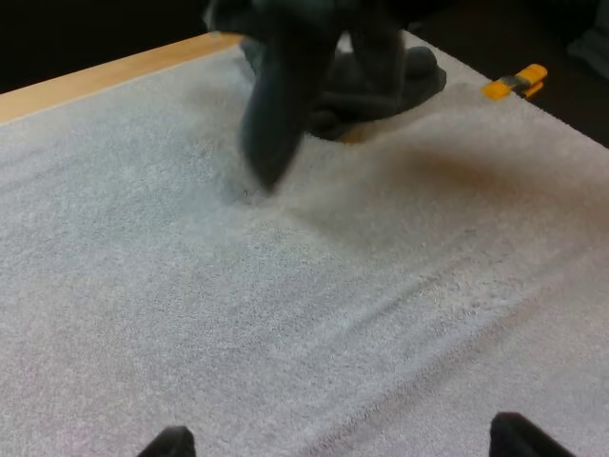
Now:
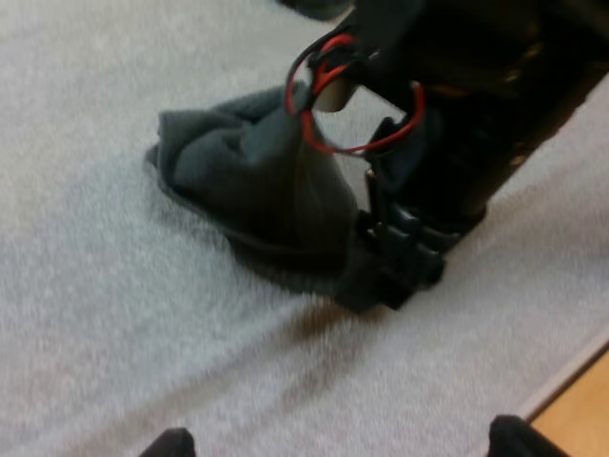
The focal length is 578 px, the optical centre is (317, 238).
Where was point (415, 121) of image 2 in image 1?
moved
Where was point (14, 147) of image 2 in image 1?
[48, 276]
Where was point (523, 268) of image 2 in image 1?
[548, 372]
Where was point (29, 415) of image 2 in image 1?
out of view
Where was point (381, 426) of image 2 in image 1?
out of view
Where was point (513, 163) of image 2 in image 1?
moved
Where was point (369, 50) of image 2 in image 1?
moved
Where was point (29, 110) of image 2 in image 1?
[62, 240]
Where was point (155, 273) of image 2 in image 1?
[181, 395]
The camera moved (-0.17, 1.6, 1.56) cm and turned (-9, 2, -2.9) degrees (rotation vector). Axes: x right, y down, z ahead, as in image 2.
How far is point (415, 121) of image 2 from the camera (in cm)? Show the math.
Match in image 1: it moved, so can't triangulate
Depth by eye ≈ 27.4 cm
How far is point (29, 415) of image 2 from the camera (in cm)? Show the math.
Match in image 1: out of view, so can't triangulate
Depth by eye ≈ 35.7 cm
